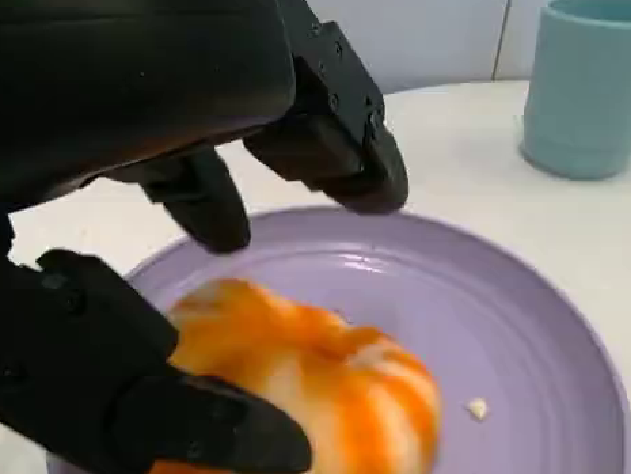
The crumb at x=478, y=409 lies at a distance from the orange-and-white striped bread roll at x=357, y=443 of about 7 cm.
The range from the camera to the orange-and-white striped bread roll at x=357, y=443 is 15 cm.
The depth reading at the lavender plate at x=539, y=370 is 21 cm.
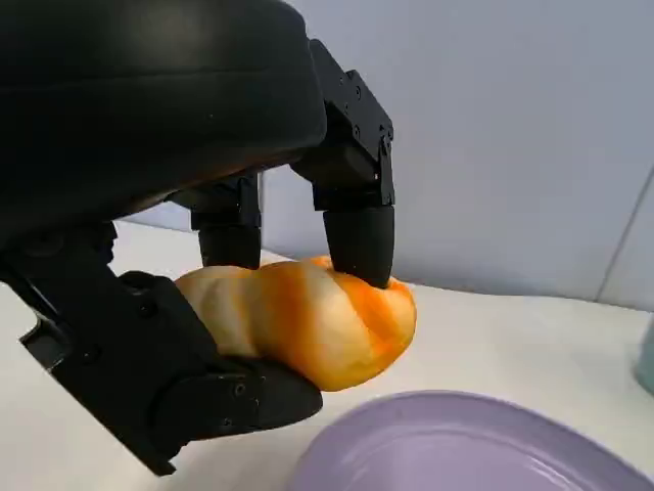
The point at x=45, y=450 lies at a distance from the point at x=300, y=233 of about 32 cm.
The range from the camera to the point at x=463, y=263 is 46 cm.
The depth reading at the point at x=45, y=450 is 22 cm.
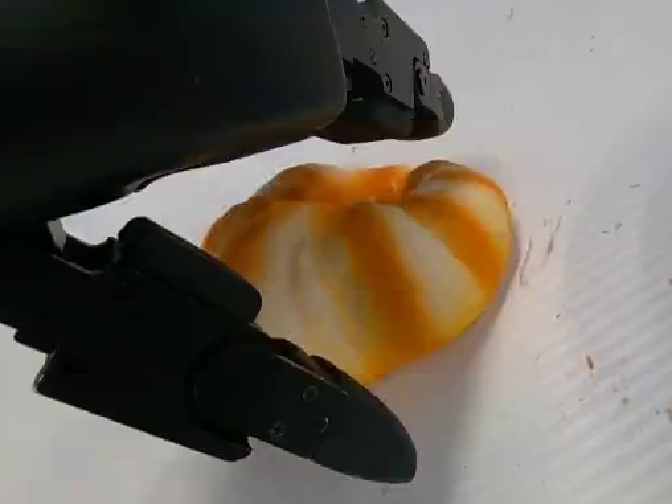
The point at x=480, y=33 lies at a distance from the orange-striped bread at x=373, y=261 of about 20 cm.
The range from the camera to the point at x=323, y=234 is 15 cm.
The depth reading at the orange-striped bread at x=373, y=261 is 14 cm.
